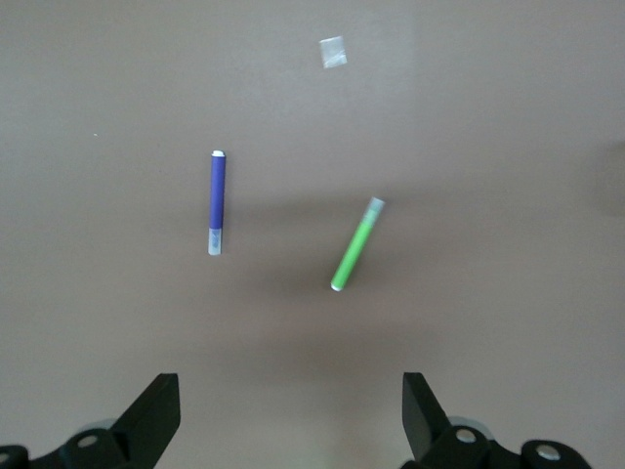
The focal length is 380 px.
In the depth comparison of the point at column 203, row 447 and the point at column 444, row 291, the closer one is the point at column 444, row 291.
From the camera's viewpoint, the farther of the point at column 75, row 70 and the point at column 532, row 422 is the point at column 532, row 422.
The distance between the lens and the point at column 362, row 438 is 22.9 in.
